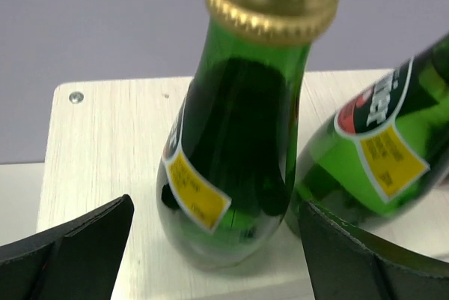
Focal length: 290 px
| the green bottle seen at 374,159 z-depth | 13.2 centimeters |
| the green bottle seen at 374,159 horizontal side vs hand | Right |
